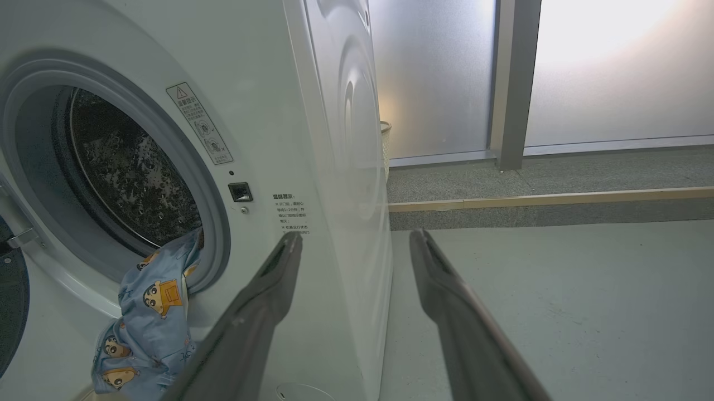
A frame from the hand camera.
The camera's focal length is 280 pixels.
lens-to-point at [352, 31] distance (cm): 38.5
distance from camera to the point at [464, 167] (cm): 114.9
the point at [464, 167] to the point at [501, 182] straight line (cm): 17.7
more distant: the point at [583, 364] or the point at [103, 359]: point at [583, 364]
